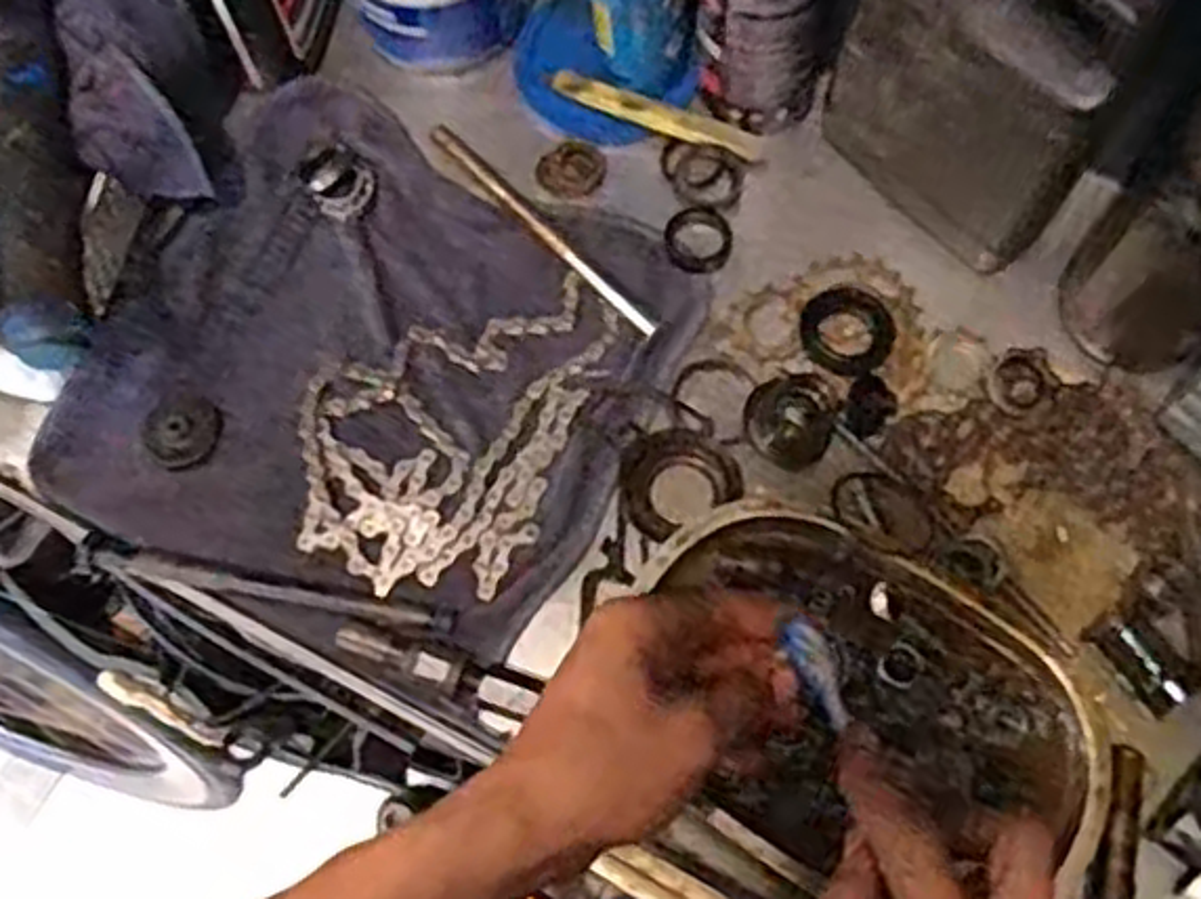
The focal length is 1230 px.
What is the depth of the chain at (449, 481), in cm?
61.8
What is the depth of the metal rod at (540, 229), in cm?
66.3
